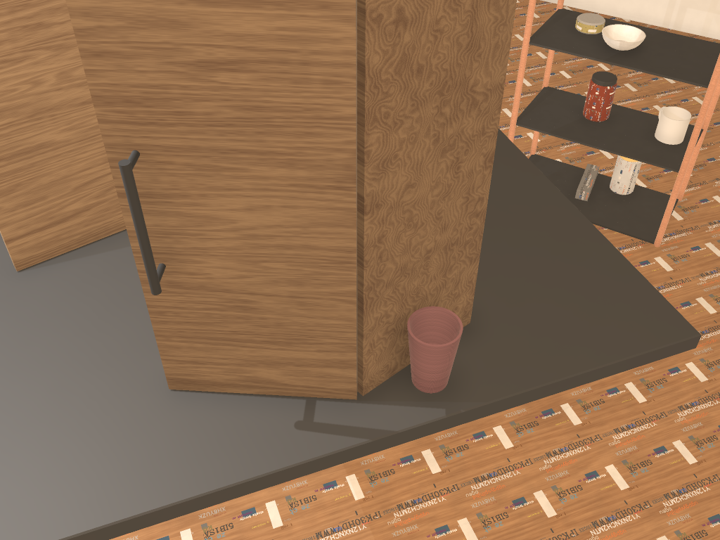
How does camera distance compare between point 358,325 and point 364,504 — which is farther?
point 364,504

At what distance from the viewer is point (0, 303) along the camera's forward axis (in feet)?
3.519

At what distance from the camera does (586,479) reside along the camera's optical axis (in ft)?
5.848

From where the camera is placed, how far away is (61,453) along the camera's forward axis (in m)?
0.885

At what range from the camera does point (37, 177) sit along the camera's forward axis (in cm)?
105.5

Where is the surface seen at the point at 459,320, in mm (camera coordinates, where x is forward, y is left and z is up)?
(910, -121, -62)

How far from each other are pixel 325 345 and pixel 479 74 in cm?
35.0

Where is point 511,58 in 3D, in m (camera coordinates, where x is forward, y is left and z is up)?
(3.396, -0.687, 0.957)

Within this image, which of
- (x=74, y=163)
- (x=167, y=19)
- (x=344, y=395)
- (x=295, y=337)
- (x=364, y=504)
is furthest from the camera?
(x=364, y=504)

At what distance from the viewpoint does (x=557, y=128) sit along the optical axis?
95.06 inches

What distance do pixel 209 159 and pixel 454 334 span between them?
38.4cm

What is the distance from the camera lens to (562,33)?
229.5 centimetres

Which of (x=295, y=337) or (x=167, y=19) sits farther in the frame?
(x=295, y=337)

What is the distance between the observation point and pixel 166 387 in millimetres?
959

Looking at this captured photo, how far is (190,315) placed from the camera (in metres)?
0.859

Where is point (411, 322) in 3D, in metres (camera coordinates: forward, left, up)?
(0.917, -0.063, -0.064)

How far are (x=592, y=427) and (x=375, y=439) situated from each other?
1159mm

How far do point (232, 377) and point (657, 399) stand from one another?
141.0 cm

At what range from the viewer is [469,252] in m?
0.939

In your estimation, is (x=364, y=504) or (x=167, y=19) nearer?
(x=167, y=19)

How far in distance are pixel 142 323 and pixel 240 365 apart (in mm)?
210

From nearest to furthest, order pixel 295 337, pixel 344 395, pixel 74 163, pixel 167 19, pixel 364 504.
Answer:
pixel 167 19, pixel 295 337, pixel 344 395, pixel 74 163, pixel 364 504

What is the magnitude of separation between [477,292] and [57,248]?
0.636 m
